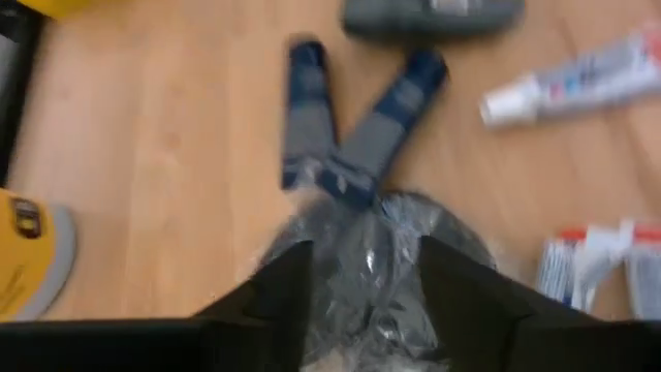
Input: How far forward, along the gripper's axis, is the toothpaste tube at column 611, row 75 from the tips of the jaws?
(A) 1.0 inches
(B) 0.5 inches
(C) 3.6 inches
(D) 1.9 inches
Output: (C)
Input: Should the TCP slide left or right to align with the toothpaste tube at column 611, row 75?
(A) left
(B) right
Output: (B)
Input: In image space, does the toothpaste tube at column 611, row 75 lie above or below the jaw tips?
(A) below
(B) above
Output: (B)
